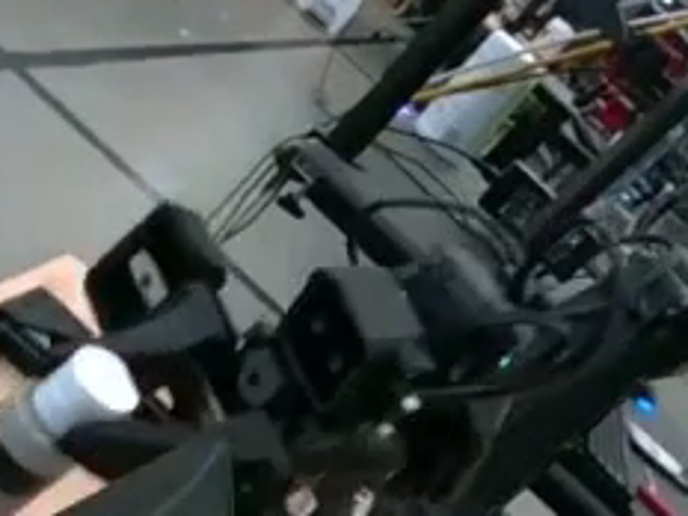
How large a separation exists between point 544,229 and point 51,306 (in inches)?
20.50

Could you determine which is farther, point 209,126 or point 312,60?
point 312,60

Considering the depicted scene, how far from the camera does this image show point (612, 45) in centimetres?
112.8

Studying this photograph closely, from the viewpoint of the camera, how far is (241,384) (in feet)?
1.292

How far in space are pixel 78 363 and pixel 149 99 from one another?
343.4cm

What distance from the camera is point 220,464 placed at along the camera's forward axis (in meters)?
0.103

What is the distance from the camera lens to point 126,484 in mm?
93

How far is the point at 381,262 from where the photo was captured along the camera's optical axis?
3.919 ft

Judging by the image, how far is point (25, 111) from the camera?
9.816 feet

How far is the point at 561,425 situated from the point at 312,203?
0.636m

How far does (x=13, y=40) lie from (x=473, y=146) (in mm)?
2300

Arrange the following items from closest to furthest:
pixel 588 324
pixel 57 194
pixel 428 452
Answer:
pixel 428 452 < pixel 588 324 < pixel 57 194

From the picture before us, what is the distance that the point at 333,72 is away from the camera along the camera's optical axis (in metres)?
5.534

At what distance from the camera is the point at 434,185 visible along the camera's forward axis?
1.399 metres

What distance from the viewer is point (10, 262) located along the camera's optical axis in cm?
239.4

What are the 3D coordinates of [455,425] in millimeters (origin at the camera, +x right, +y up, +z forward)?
(56, -83, 471)

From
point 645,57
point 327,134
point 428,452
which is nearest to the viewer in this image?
point 428,452

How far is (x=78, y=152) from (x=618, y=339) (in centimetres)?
264.9

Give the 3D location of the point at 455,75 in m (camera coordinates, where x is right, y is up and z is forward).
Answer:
(0.145, 0.232, 1.236)

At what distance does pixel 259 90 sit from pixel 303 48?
1081 millimetres

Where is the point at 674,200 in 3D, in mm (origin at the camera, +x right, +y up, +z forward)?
(1655, 289, 4688)

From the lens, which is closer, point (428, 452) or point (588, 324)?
point (428, 452)

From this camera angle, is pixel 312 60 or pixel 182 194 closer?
pixel 182 194
